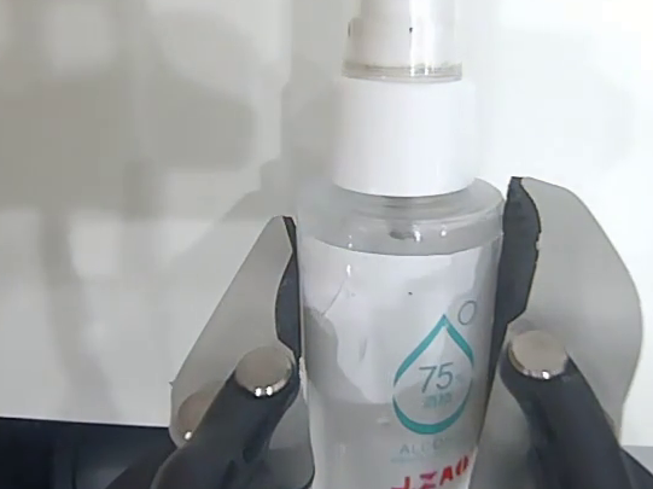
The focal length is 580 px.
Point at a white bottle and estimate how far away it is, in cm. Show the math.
Pixel: (404, 233)
Opposite edges: (299, 249), (498, 259)
Size in pixels = sqrt((498 - 299)^2 + (259 - 249)^2) = 199 px
True size ≈ 3.5 cm
Distance from the camera = focal length * true size / size in pixels = 580 * 3.5 / 199 = 10.2 cm
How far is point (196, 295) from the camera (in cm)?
16.6
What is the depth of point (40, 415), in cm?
17.7
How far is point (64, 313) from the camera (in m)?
0.167
